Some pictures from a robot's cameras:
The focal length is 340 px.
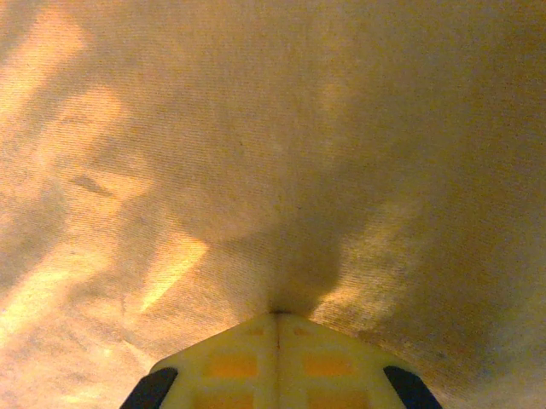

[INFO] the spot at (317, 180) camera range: 76mm.
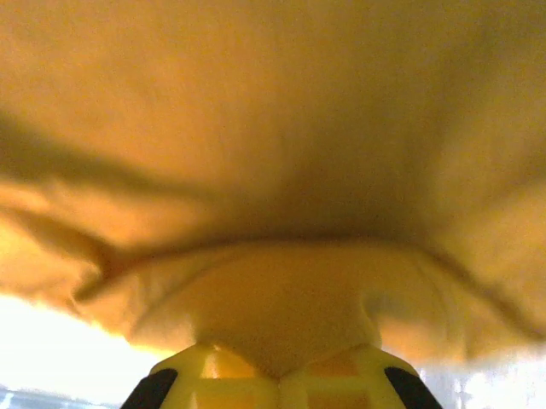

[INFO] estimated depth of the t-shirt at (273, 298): 110mm.
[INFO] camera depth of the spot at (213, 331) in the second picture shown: 111mm.
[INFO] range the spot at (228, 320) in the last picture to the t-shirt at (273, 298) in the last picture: 17mm.
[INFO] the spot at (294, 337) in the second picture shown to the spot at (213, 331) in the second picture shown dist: 45mm.
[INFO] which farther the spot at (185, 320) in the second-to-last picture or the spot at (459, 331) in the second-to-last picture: The spot at (185, 320) in the second-to-last picture.
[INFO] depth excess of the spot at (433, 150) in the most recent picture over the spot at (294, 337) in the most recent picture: 33mm.
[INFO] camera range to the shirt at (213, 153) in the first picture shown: 84mm.
